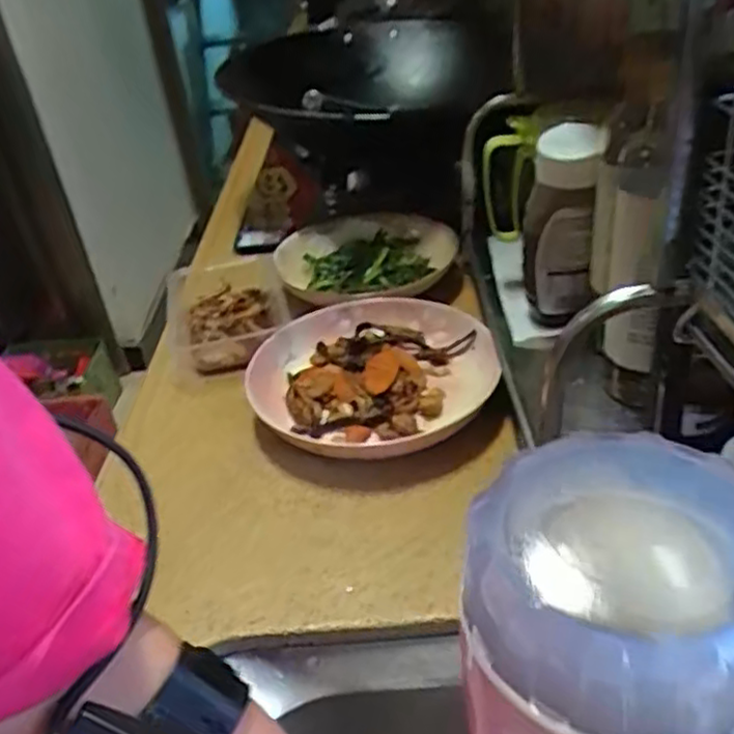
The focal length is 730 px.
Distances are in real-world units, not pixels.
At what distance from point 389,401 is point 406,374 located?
0.05 m

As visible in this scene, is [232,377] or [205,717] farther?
[232,377]

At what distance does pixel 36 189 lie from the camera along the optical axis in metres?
1.69

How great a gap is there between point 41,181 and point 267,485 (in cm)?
140.8

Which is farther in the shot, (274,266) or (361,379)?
(274,266)

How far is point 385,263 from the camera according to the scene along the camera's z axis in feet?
2.51

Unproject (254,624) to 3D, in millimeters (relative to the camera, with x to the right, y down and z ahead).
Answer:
(-70, 160, 455)

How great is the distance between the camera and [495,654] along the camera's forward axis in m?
0.13

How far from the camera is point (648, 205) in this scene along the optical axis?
446mm

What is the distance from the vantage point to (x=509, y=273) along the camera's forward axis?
720mm

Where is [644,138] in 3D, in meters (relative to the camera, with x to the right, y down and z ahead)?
(0.182, -0.150, 0.480)

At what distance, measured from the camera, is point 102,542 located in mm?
292

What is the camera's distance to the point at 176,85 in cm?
234.5

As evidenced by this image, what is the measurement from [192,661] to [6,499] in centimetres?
11.1

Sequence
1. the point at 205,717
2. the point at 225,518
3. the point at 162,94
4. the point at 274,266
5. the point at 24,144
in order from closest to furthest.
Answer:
the point at 205,717
the point at 225,518
the point at 274,266
the point at 24,144
the point at 162,94

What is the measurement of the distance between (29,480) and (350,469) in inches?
12.37

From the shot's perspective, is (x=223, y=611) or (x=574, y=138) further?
(x=574, y=138)

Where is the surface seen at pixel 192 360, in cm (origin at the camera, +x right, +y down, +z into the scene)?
(-16.3, -0.6, 68.1)

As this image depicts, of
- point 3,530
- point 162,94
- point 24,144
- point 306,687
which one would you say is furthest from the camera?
point 162,94

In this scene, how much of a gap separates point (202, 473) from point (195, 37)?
234.2cm

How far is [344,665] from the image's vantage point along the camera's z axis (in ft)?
1.50

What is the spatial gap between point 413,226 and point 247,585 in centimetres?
47.3

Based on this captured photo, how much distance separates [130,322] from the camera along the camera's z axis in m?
1.92
